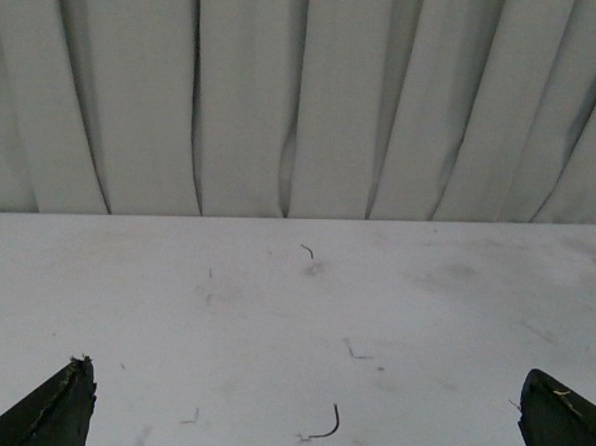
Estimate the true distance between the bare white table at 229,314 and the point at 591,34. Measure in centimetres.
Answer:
49.2 centimetres
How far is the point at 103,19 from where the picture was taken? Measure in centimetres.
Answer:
54.2 centimetres
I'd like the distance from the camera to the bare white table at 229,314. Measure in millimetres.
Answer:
521 millimetres
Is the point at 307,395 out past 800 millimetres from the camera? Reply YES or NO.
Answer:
NO
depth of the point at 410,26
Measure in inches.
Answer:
23.2 inches
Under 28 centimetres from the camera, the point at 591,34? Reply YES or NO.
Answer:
NO
